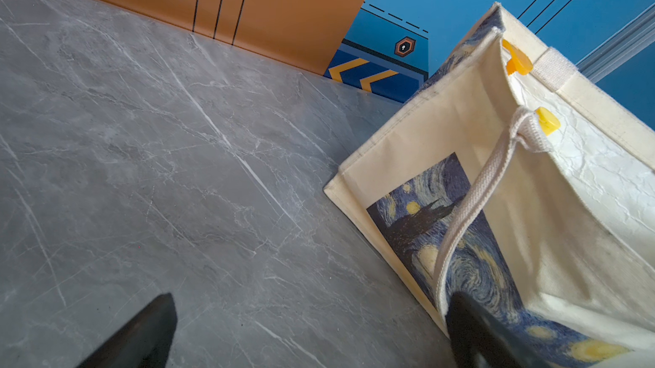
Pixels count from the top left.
Forward gap along the gripper's axis between gripper tips and the yellow cap near (549, 122) in inches? Answer in a sentence.
Answer:
That'd be 8.3 inches.
Is the cream shopping bag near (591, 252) sitting left or right of the fingertips? Answer in a sentence.
Answer:
That's right.
If the hand keeps moving straight where it points, how far until the fingertips are level with the cream shopping bag in inches? Tell me briefly.
Answer:
Approx. 2.6 inches.
Work out how far left or right the yellow cap near (549, 122) is from the claw. In inches, please. Tell me briefly.
Answer:
Looks like 9.6 inches to the right.
